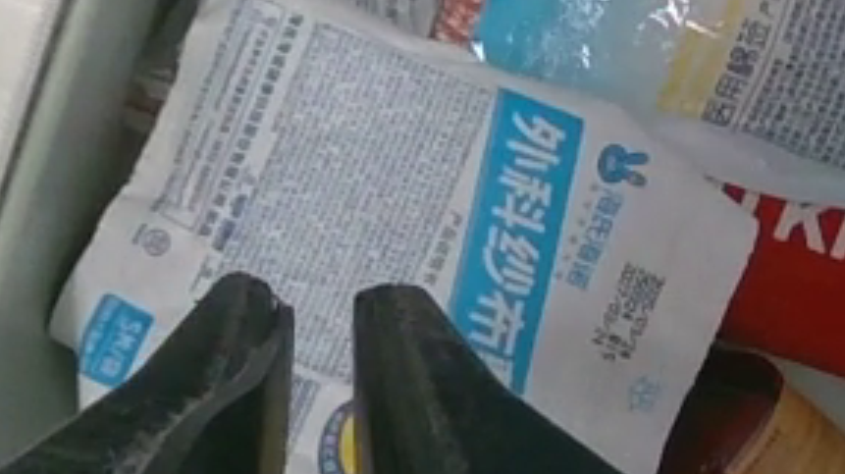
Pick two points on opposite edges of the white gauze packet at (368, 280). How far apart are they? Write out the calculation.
Physical span ≈ 11.0 cm
Opposite edges: (136, 168), (669, 426)
Span in pixels = √((669 − 136)² + (426 − 168)²) = 592 px
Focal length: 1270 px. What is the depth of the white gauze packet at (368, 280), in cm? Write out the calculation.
Distance from the camera = focal length × physical span ÷ span in pixels = 1270 × 11.0 ÷ 592 = 23.6 cm
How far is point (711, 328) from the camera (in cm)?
23.2
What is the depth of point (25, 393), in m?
0.241
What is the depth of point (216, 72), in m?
0.243
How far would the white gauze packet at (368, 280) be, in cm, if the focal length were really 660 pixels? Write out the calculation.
Distance from the camera = focal length × physical span ÷ span in pixels = 660 × 11.0 ÷ 592 = 12.3 cm
